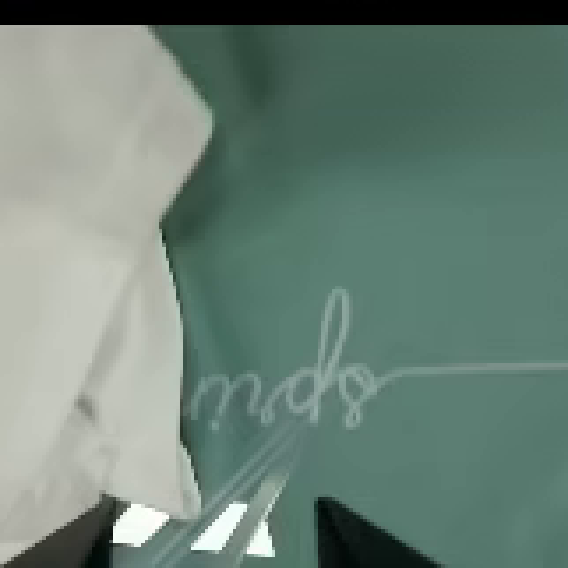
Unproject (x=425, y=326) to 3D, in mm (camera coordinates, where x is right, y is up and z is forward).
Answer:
(41, -12, 239)

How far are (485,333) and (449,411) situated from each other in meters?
0.027

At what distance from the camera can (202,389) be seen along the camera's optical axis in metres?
0.276

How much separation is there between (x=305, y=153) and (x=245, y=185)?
22mm

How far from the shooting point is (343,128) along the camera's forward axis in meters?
0.231

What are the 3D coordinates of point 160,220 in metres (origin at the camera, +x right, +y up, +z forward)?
(-0.040, 0.021, 0.263)

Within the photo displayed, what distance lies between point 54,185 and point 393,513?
15.7cm

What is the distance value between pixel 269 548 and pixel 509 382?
11.0 centimetres

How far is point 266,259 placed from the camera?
0.253m

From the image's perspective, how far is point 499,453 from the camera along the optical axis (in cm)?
24.1

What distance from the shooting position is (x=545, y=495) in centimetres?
24.0

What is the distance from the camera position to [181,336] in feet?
0.893

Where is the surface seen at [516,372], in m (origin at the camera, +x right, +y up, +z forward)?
(0.065, -0.025, 0.232)

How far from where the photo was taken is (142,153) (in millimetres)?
256

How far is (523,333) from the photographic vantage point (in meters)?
0.228

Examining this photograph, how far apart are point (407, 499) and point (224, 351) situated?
0.076 meters

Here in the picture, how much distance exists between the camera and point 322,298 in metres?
0.249

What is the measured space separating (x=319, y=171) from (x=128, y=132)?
0.206 ft
